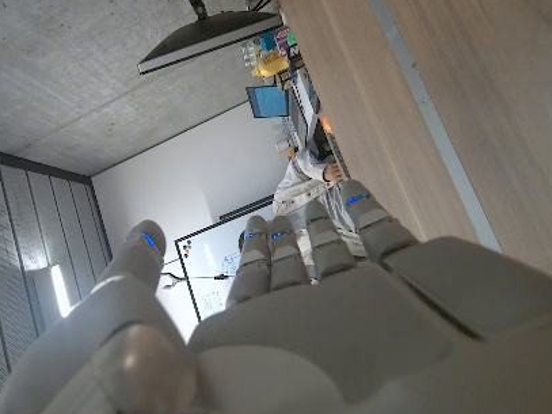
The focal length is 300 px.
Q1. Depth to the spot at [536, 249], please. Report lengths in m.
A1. roughly 0.200m

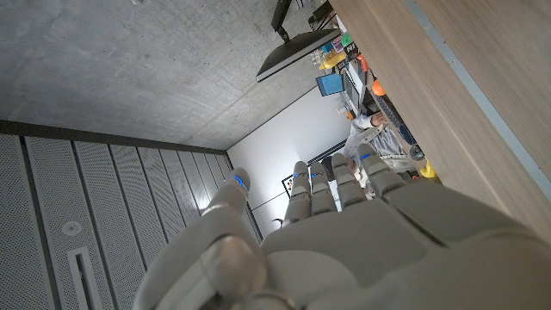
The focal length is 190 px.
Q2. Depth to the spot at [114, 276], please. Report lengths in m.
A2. roughly 1.067m

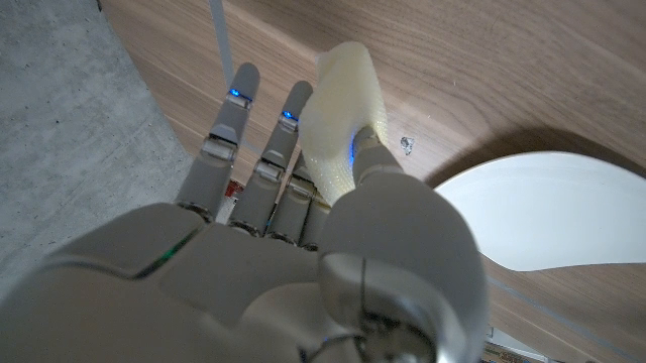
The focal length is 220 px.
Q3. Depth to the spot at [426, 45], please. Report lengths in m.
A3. roughly 0.190m

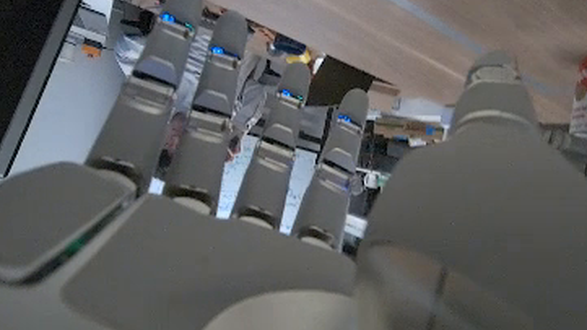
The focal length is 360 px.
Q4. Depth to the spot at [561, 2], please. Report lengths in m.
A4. roughly 0.306m

